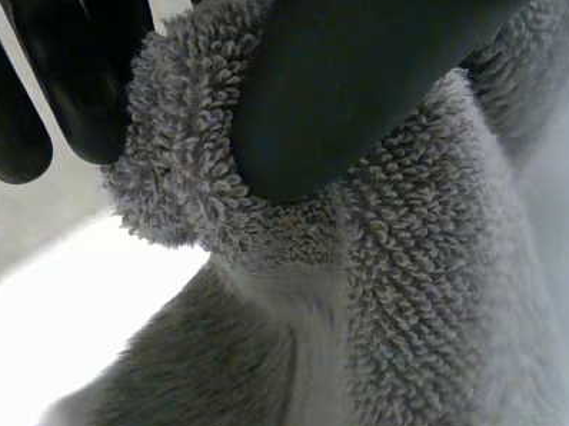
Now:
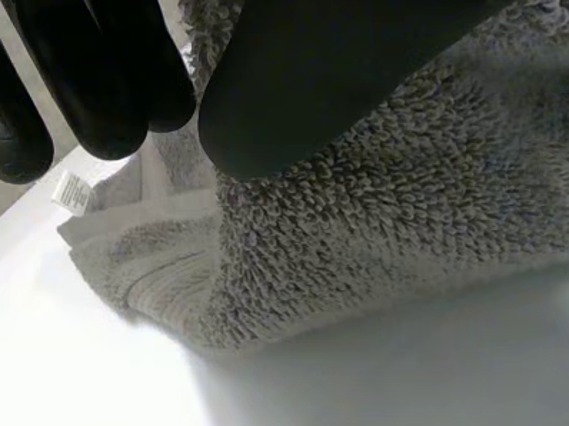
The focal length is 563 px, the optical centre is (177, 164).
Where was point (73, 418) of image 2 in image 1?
out of view
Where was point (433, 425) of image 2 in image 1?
out of view
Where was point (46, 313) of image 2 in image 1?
out of view
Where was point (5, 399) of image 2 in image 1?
out of view
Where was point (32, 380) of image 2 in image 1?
out of view
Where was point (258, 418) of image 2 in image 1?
out of view
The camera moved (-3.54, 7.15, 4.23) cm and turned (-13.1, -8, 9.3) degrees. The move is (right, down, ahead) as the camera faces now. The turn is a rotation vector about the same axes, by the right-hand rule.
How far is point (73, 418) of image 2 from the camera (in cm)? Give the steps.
Match in image 1: out of view, so can't triangulate
Estimated depth ~ 26.1 cm
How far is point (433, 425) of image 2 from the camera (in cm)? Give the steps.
Match in image 1: out of view, so can't triangulate
Estimated depth ~ 14.6 cm
